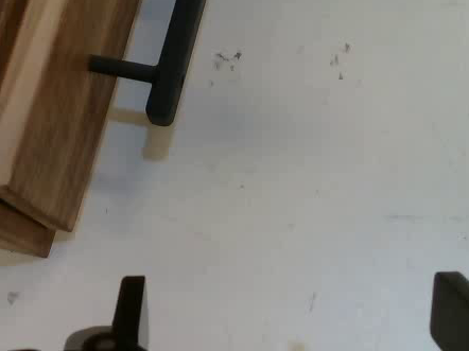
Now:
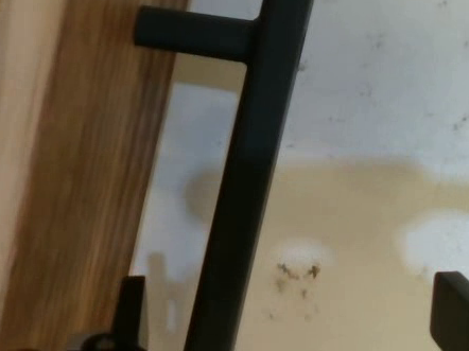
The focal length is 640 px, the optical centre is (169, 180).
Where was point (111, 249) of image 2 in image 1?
[119, 16]
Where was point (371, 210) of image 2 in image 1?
[272, 19]
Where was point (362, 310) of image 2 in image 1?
[266, 73]
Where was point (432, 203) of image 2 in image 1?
[305, 13]
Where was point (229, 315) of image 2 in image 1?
[193, 11]
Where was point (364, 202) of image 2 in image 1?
[267, 15]
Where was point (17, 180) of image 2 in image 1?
out of view
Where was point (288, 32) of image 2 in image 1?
out of view
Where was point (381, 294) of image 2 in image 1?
[277, 63]
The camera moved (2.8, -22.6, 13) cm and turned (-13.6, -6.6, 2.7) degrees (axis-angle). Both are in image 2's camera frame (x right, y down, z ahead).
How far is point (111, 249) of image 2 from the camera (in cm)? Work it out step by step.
In image 1: (119, 16)
Lens distortion: small
Corrected for the turn = (119, 16) rotated by (13.6, 6.6, -2.7) degrees = (180, -158)
Parallax in y = -158 - 249 = -407 px
Pixels from centre = -158 - 180 = -338 px
Depth = (focal length * move down - pixels from centre * move ahead) / parallax = (640 * (-22.6) - (-338) * 13) / (-407) = (-14464 - (-4394)) / (-407) = -10070 / (-407) = 24.7 cm
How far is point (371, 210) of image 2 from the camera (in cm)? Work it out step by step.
In image 1: (272, 19)
Lens distortion: small
Corrected for the turn = (272, 19) rotated by (13.6, 6.6, -2.7) degrees = (351, -171)
Parallax in y = -171 - 210 = -381 px
Pixels from centre = -171 - 180 = -351 px
Depth = (focal length * move down - pixels from centre * move ahead) / parallax = (640 * (-22.6) - (-351) * 13) / (-381) = (-14464 - (-4563)) / (-381) = -9901 / (-381) = 26.0 cm
